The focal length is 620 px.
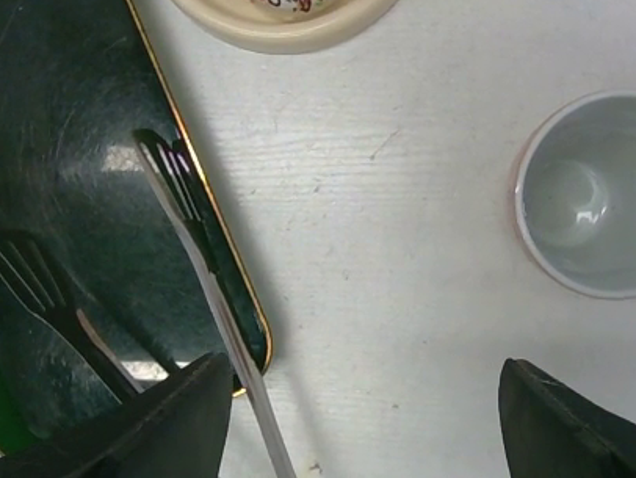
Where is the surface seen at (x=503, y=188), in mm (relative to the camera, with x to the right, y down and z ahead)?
(103, -28, 337)

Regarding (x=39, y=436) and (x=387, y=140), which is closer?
(x=387, y=140)

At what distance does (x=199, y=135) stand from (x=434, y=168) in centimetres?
13.5

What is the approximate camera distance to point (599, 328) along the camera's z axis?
1.082ft

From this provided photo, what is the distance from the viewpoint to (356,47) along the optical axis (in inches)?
13.75

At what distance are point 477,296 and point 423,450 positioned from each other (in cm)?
9.5

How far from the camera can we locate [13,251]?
35.9cm

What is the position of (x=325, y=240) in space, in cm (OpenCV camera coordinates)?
(0.5, 0.1, 35.5)

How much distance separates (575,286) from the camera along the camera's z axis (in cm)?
23.4

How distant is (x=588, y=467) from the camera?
0.083 meters

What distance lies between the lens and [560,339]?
0.334 metres

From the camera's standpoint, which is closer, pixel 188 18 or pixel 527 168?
pixel 527 168

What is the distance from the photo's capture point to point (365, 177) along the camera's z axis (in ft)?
1.149

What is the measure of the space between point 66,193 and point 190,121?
85 mm

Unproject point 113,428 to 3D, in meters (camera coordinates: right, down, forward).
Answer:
(-0.032, 0.030, 0.097)

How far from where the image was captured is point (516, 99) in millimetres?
335

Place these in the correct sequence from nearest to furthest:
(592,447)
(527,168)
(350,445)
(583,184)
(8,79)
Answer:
1. (592,447)
2. (527,168)
3. (583,184)
4. (350,445)
5. (8,79)

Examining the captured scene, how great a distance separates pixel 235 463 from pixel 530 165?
0.248 metres

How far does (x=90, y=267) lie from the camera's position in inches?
14.74

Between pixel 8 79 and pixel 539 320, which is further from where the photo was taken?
pixel 8 79

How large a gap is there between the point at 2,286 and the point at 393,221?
0.237 m

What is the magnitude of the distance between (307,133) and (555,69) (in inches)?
5.51

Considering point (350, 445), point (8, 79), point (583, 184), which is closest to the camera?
point (583, 184)
